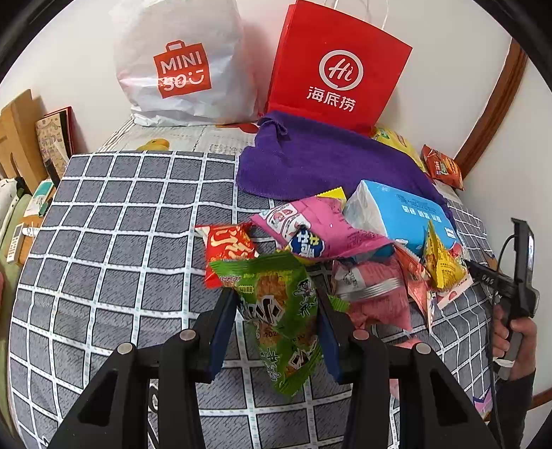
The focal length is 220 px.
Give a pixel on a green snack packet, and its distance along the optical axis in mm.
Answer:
(282, 332), 96 mm

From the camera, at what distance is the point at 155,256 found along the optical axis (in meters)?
0.172

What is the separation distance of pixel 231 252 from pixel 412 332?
202 millimetres

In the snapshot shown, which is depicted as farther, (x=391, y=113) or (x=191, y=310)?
(x=391, y=113)

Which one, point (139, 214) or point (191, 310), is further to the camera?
point (139, 214)

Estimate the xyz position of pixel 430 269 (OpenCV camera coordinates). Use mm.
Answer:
(144, 39, 162)

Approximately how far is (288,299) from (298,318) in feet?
0.038

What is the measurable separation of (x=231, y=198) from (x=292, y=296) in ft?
0.544

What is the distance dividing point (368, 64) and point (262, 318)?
43.2cm

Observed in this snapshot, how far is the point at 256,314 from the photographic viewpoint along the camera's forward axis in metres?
0.099

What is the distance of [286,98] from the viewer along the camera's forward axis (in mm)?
362

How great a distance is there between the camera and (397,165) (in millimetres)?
414

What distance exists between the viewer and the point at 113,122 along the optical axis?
0.422m

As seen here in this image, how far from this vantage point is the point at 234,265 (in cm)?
10.3

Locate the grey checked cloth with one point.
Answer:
(118, 223)

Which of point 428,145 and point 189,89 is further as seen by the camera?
point 428,145

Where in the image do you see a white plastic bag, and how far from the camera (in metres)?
(182, 64), 0.251 metres

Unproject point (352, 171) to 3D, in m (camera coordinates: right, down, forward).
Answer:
(0.129, -0.092, 0.348)

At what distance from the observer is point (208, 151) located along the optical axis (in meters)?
0.297

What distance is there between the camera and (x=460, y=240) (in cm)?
31.8

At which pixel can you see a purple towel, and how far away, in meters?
[323, 163], 0.337 meters

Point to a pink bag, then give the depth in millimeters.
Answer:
(323, 230), 163 millimeters

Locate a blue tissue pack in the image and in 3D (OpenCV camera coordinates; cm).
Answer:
(401, 212), at (13.4, -1.5, 20.5)
